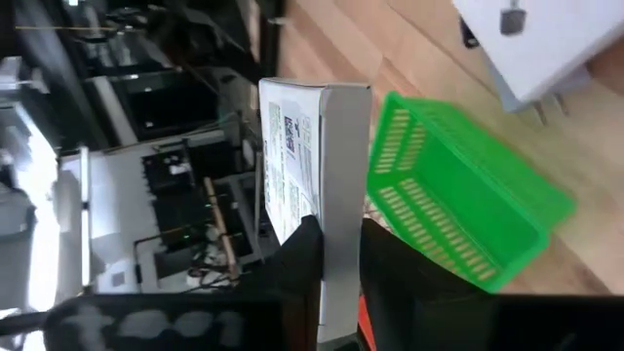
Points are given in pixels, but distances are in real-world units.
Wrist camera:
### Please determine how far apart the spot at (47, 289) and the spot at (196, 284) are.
Around 1.54 m.

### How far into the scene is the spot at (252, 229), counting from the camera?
Around 3.65 m.

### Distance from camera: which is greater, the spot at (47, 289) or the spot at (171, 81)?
The spot at (171, 81).

